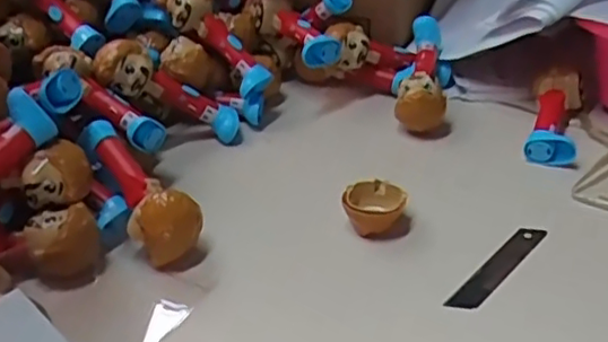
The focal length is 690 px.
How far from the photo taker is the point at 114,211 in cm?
48.3

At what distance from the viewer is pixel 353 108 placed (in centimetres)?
62.7

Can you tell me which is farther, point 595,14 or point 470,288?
point 595,14

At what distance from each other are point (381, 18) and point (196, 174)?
26.1 cm

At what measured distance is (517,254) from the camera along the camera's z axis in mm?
456

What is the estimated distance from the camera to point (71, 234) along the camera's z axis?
1.410ft

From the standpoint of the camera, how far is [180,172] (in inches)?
21.76

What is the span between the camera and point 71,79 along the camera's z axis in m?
0.478

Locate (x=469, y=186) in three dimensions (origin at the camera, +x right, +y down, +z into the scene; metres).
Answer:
(0.127, 0.012, 0.525)

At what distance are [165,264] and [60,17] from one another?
26.2 cm

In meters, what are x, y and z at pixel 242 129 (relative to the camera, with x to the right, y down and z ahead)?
(-0.055, -0.037, 0.609)

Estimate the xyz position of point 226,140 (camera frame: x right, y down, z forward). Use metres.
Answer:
(-0.067, -0.026, 0.593)

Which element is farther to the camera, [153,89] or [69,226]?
[153,89]

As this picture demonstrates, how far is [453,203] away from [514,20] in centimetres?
16.6

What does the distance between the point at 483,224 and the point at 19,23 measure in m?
0.416

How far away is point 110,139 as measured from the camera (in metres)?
0.500

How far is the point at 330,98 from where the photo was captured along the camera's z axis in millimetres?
652

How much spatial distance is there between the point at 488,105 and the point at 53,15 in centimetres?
38.9

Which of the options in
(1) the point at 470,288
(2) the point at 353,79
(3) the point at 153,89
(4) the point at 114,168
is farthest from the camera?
(2) the point at 353,79

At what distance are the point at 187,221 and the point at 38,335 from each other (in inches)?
4.64

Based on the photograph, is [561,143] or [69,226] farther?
[561,143]

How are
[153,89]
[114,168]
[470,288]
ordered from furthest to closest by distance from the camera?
[153,89], [114,168], [470,288]

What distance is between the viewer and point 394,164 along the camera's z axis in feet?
1.765
